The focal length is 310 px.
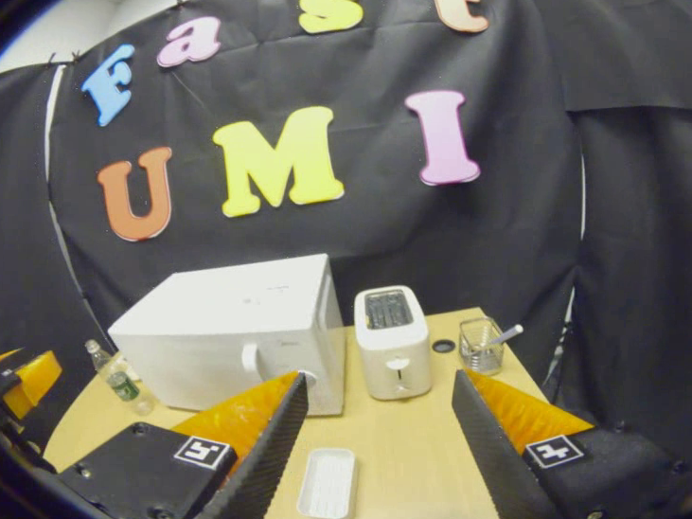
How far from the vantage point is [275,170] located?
817 millimetres

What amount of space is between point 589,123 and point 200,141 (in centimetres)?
117.7

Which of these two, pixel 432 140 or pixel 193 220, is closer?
pixel 432 140

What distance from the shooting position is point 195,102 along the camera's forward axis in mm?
734

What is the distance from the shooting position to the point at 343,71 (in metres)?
0.716

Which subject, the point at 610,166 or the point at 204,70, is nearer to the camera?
the point at 610,166

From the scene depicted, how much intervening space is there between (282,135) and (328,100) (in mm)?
176

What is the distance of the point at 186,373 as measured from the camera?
46.6 centimetres

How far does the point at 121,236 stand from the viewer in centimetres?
85.0

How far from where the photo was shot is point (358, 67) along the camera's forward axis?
70.9 centimetres

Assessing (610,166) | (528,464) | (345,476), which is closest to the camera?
(528,464)

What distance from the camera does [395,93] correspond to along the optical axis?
0.726 metres

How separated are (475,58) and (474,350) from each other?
35.36 inches

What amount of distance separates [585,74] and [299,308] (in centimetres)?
103.7

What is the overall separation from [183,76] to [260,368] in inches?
39.03

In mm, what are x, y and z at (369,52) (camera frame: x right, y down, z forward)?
(54, -688, 686)

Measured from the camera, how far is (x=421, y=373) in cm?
50.2

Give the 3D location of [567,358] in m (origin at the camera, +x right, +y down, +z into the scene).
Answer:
(0.903, 0.469, 0.934)

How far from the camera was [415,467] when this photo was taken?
0.357m

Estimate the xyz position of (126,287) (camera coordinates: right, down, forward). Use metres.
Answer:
(-0.836, 0.117, 0.916)

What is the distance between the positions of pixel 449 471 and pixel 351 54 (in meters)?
1.117

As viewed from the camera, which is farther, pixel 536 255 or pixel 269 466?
pixel 536 255

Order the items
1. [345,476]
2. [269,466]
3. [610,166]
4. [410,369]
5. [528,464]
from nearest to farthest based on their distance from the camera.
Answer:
[528,464]
[269,466]
[345,476]
[410,369]
[610,166]
